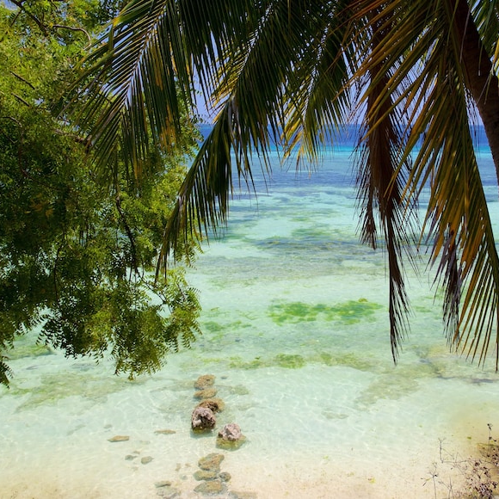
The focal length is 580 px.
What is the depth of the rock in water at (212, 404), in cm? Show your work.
Edges: (200, 401), (223, 409)
True size ≈ 32.5 cm
Size in pixels = sqrt((223 - 200)^2 + (409 - 401)^2) = 24 px
Distance = focal length * true size / size in pixels = 580 * 32.5 / 24 = 785.4 cm
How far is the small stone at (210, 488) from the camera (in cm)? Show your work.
Edges: (194, 489), (226, 486)
True size ≈ 34.1 cm
Size in pixels = sqrt((226 - 194)^2 + (489 - 486)^2) = 32 px
Distance = focal length * true size / size in pixels = 580 * 34.1 / 32 = 618.1 cm
